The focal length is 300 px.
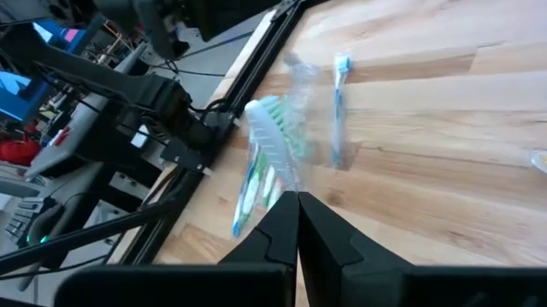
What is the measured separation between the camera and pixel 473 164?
0.843 feet

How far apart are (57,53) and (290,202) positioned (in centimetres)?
53.6

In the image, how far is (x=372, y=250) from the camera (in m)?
0.064

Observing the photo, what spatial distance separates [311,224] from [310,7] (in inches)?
25.72

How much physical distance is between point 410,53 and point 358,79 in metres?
0.070

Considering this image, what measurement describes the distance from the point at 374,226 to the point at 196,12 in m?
0.249

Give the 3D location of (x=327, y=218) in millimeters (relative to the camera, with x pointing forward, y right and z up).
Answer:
(82, 15, -18)

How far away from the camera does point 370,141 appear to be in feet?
1.124

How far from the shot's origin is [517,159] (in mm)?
238

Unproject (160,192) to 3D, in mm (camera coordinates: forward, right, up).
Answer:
(617, -236, -80)

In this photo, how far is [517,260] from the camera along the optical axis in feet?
0.674

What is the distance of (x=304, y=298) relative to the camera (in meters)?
0.290

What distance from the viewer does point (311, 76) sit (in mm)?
491

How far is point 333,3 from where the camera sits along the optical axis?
0.580 metres

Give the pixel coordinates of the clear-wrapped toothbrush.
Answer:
[338,110]

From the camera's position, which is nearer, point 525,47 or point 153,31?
point 153,31

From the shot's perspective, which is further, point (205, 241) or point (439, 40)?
point (205, 241)

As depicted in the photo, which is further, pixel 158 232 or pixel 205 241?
pixel 158 232
